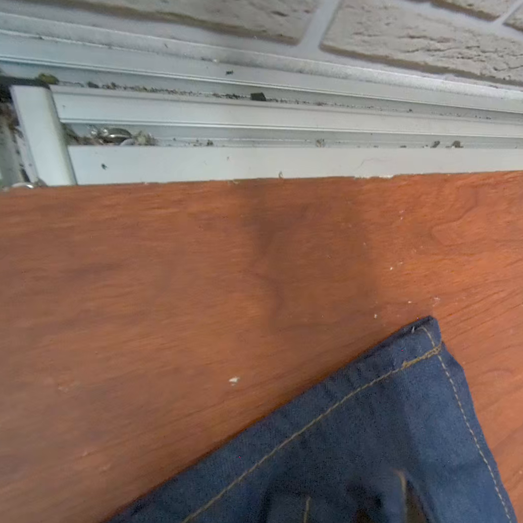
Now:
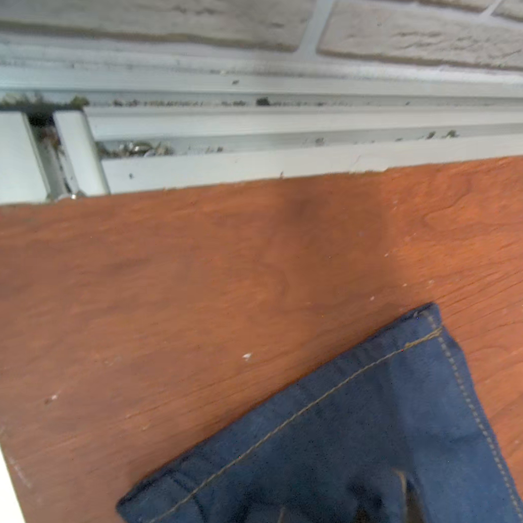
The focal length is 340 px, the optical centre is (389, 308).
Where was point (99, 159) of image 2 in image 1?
[66, 145]
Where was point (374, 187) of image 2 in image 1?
[379, 195]
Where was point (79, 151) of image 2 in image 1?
[41, 133]
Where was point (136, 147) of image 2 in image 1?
[111, 134]
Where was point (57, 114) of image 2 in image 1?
[15, 89]
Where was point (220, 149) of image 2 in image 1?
[210, 143]
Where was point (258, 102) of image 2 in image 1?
[253, 96]
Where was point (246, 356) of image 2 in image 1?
[233, 380]
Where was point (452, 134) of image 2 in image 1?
[457, 144]
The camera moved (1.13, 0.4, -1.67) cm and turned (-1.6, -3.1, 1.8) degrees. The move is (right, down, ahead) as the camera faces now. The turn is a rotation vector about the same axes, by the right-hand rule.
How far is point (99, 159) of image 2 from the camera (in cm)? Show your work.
Same point in image 1: (66, 145)
Lens distortion: small, but non-square pixels can throw off triangulation
Depth by eye ≈ 14.6 cm
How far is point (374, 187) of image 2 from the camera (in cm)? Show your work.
Same point in image 1: (379, 195)
Lens distortion: small, but non-square pixels can throw off triangulation
Depth by eye ≈ 18.9 cm
